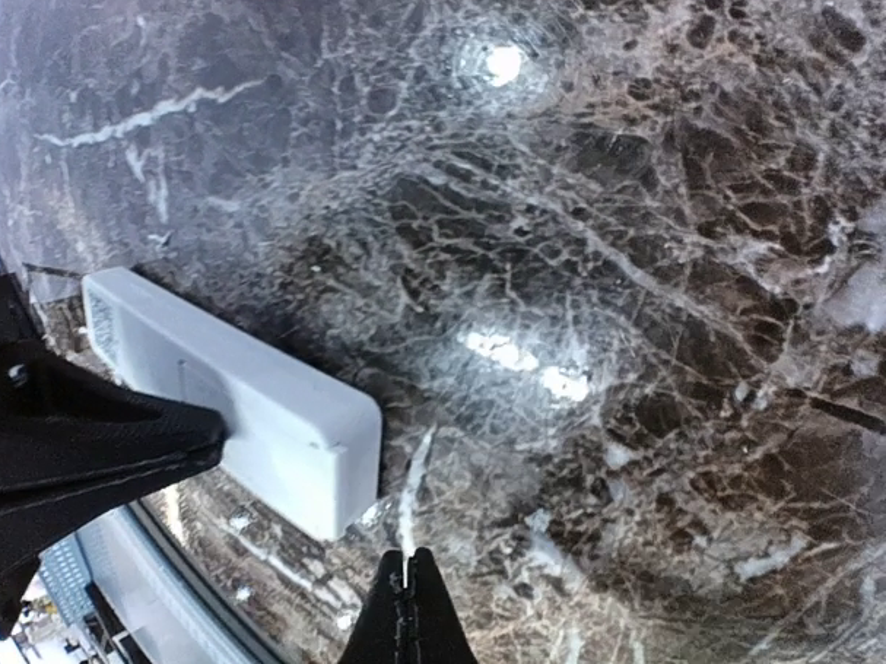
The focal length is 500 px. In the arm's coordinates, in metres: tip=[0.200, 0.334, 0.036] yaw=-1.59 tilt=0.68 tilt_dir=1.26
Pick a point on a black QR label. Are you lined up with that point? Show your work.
Black QR label: at (99, 310)
Spot straight below the gripper: (463, 517)
Offset right in the image ≈ -0.147 m
Offset up in the image ≈ 0.033 m
Image right, in the arm's axes = (cos(yaw), sin(yaw)) = (cos(-1.59), sin(-1.59)) = (-0.019, -1.000)
Image up, in the arm's axes = (-sin(yaw), cos(yaw)) = (1.000, -0.019)
Move = offset right × image right + offset up × image up = -0.147 × (-0.019, -1.000) + 0.033 × (1.000, -0.019) = (0.036, 0.146) m
Target = tip + move = (0.200, 0.334) + (0.036, 0.146) = (0.236, 0.480) m
Length of the move = √(0.036² + 0.146²) = 0.150 m
Lined up (within 0.02 m)? 0.150 ≥ 0.02, so no
